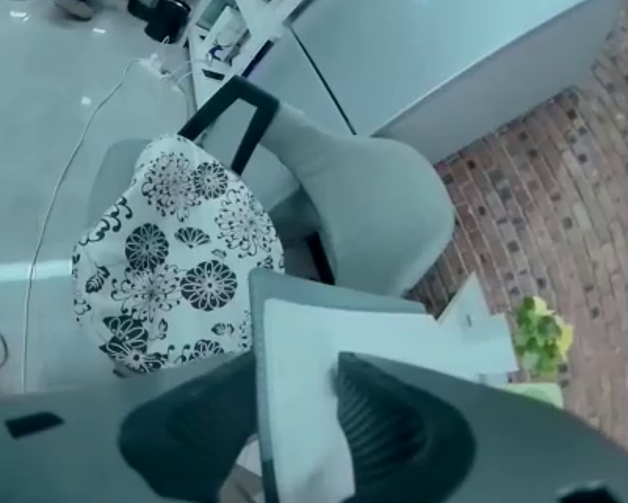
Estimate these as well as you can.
What's nearer the camera in this picture, the spot at pixel (243, 22) or the spot at pixel (406, 65)?
A. the spot at pixel (406, 65) B. the spot at pixel (243, 22)
=> A
For this photo, is the spot at pixel (158, 80) or the spot at pixel (270, 201) closer to the camera?
A. the spot at pixel (158, 80) B. the spot at pixel (270, 201)
=> B
From this vantage point, how far off is the spot at pixel (129, 80)?
A. 81.8cm B. 55.0cm
=> A
What is the depth value of the spot at pixel (188, 157)?
A. 18.9cm B. 39.6cm
=> B
For this image, determine the depth of the spot at pixel (104, 276).
A. 7.4cm B. 23.2cm C. 13.1cm
=> B
